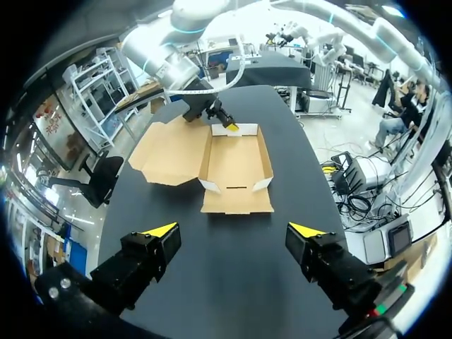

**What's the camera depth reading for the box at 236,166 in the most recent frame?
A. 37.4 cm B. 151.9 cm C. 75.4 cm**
A. 37.4 cm

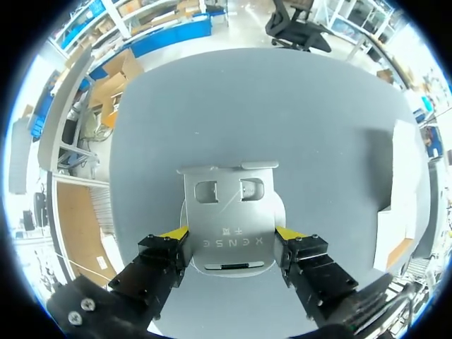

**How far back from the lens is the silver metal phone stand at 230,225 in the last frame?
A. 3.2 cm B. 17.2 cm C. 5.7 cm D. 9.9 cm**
D. 9.9 cm

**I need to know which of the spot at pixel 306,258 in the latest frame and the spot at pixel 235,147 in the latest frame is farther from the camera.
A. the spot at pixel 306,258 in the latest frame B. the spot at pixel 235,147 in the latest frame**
B. the spot at pixel 235,147 in the latest frame

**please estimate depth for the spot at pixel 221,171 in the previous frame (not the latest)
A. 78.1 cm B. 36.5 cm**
B. 36.5 cm

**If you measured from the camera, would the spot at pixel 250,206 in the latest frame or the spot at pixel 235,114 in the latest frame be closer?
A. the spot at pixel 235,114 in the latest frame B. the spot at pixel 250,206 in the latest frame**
B. the spot at pixel 250,206 in the latest frame

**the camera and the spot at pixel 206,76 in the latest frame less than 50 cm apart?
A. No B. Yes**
B. Yes

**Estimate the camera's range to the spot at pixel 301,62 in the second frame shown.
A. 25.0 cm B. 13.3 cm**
A. 25.0 cm

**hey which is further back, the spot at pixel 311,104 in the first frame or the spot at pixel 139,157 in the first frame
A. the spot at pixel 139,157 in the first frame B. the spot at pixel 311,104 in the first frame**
B. the spot at pixel 311,104 in the first frame

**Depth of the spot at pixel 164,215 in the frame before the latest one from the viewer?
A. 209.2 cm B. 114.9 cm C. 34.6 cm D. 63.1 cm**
C. 34.6 cm

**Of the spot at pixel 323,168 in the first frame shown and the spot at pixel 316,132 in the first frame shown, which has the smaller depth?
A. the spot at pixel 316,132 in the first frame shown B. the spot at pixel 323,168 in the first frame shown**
B. the spot at pixel 323,168 in the first frame shown

